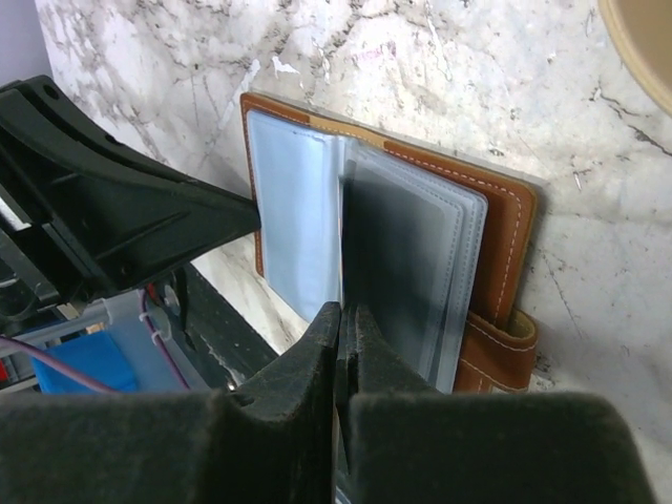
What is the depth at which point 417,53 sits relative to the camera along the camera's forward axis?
5.63 inches

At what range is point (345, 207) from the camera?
7.02 inches

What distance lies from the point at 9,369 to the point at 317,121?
8.345 ft

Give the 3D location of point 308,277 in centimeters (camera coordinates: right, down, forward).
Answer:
(-1.3, 1.2, 21.8)

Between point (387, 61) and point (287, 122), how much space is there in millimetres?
59

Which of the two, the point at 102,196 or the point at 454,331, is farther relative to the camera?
the point at 102,196

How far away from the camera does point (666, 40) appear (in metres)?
0.065

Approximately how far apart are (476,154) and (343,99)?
2.49 inches

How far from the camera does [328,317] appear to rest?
12.6 centimetres

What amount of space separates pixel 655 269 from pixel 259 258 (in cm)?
20.0

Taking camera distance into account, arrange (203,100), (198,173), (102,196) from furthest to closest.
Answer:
(198,173)
(203,100)
(102,196)

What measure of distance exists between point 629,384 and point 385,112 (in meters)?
0.115

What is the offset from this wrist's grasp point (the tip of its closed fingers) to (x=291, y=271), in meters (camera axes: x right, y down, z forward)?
(-0.025, -0.010, 0.081)

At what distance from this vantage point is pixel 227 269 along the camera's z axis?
0.320 metres

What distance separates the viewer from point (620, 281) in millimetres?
113

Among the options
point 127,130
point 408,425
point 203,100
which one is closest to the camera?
point 408,425

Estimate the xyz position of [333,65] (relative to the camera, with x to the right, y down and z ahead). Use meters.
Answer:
(-0.001, -0.072, 0.175)

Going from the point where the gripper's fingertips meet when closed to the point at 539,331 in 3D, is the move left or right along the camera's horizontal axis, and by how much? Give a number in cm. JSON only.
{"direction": "right", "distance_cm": 6.0}

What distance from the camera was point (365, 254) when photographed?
0.175 m

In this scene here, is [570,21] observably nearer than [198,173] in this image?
Yes

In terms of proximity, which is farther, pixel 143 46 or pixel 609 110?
pixel 143 46

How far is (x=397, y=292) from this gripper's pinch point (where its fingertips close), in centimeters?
2.6

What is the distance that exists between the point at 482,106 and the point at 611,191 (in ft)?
0.143

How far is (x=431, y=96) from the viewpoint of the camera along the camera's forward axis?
5.66 inches

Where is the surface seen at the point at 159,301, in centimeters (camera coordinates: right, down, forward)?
(-18.1, 5.1, 47.9)

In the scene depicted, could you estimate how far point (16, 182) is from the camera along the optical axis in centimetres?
19.6

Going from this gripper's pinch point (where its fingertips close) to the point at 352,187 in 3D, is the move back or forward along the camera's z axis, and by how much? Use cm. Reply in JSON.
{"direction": "forward", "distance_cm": 2.4}
